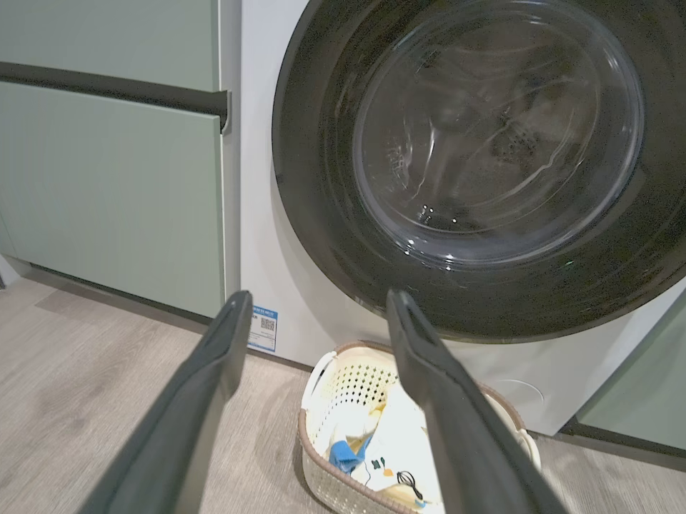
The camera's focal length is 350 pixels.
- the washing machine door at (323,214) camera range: 46 cm.
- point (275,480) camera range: 53 cm.
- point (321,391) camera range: 53 cm.
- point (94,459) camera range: 53 cm.
